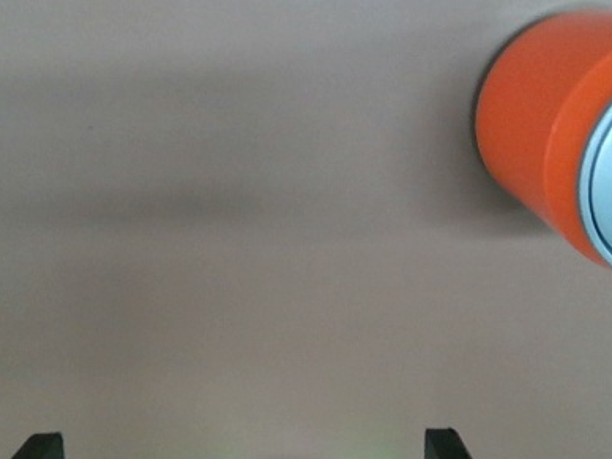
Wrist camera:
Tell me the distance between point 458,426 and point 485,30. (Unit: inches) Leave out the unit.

17.4

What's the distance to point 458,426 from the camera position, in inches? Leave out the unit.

28.2

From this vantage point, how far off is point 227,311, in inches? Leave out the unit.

25.7

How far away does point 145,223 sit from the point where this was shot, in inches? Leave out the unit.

24.1

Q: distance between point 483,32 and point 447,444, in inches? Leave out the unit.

19.2

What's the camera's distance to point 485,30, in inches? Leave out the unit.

21.7

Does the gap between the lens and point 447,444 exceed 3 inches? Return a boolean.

true

